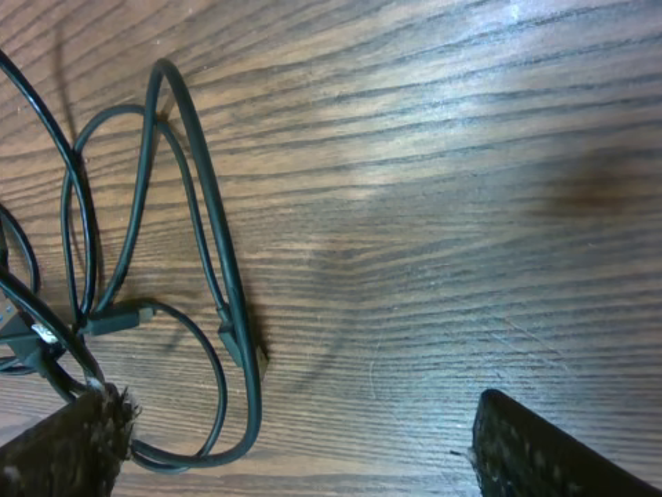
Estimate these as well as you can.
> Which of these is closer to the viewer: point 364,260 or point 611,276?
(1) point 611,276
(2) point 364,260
1
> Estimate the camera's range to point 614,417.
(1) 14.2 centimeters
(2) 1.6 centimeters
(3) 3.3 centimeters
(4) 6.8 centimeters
1
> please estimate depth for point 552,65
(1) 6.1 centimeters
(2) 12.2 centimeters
2
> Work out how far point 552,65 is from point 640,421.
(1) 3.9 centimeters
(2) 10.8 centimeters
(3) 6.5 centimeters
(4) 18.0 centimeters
2
